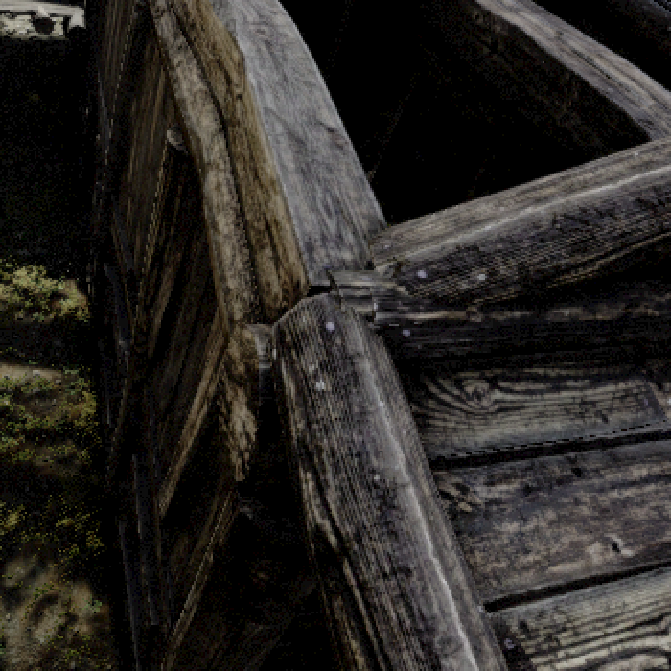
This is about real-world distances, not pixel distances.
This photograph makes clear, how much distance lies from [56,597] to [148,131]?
475 centimetres

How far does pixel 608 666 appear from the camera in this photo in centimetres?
187

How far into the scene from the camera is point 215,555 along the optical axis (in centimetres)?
273

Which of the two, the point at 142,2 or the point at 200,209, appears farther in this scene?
the point at 142,2

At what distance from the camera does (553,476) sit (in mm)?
2183

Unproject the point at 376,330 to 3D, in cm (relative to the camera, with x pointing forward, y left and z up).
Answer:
(204, -12, 2)

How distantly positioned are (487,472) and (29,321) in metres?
7.80

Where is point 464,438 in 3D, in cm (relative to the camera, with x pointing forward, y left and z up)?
(211, -41, -33)

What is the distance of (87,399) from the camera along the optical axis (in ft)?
24.6

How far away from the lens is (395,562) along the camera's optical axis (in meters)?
1.67

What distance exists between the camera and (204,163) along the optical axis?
10.3ft

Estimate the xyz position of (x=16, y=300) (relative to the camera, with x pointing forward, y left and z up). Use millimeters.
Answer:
(8333, 4655, 520)

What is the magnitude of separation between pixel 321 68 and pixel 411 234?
12.9 metres

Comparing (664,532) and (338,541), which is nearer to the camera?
(338,541)

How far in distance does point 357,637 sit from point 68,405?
6.82 m

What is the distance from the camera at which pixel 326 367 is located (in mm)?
1908

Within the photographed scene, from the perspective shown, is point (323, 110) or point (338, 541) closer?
point (338, 541)

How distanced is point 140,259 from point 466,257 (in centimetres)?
398

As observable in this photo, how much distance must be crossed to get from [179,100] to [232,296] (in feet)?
5.32

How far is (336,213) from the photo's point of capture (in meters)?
2.32

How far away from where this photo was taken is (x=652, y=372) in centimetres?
265

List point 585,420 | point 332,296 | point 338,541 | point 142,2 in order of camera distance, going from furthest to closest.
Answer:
point 142,2
point 585,420
point 332,296
point 338,541

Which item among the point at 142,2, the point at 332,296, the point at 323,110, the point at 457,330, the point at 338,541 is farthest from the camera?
the point at 142,2
